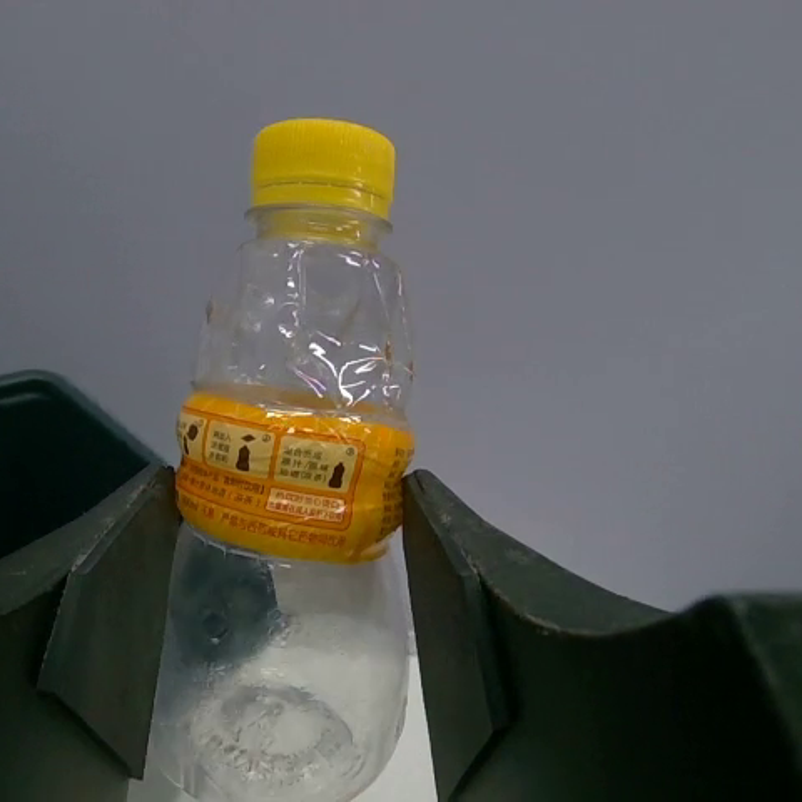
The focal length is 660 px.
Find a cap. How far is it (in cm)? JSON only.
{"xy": [311, 162], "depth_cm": 13.8}
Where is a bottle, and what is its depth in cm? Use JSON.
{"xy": [283, 677], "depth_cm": 14.5}
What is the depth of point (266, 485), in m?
0.128
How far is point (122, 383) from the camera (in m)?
0.587
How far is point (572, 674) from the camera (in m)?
0.050
